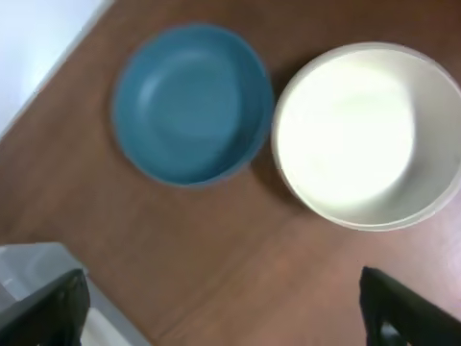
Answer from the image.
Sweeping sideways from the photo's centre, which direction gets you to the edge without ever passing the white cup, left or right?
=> left
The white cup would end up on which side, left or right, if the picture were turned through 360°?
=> right
